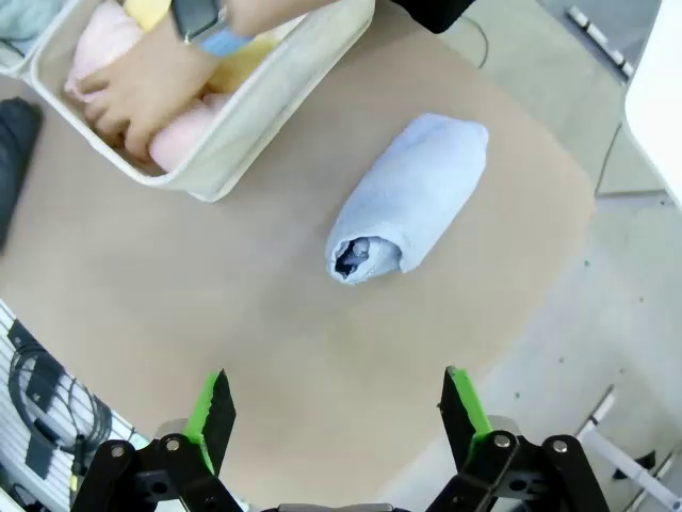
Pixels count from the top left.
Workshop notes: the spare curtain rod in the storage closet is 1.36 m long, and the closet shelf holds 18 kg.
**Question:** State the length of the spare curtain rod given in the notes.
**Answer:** The spare curtain rod is 1.36 m long.

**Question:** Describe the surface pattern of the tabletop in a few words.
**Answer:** Plain, with no obvious pattern

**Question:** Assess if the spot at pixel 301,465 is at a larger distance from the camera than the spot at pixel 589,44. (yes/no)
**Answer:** No.

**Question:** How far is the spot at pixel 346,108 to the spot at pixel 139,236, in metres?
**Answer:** approx 0.268 m

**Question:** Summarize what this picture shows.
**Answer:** A rolled light blue cloth lies on a tan table in front of two black and green gripper jaws, while a person's hand reaches into a white bin of pink and yellow cloth items.

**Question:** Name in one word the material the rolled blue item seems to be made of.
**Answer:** Fabric

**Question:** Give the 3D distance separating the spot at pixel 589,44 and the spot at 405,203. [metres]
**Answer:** Approximately 1.743 m.

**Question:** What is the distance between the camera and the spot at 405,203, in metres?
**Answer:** Its depth is about 0.323 m.

